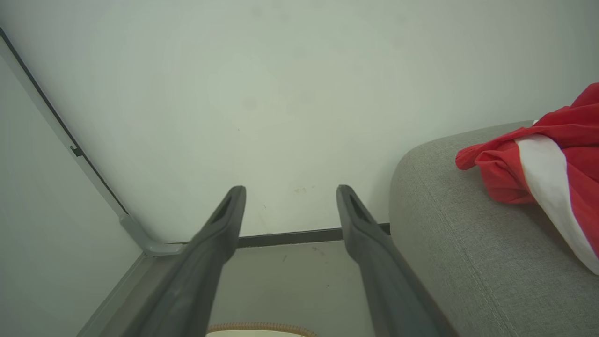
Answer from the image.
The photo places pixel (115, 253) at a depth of eight hundred seven millimetres.
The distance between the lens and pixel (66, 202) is six hundred eighty-three millimetres.
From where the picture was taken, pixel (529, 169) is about two hundred six millimetres away.
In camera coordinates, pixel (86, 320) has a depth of six hundred eighty-seven millimetres.
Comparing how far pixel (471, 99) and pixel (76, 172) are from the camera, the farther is pixel (76, 172).
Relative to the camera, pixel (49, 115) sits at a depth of six hundred sixty-one millimetres.
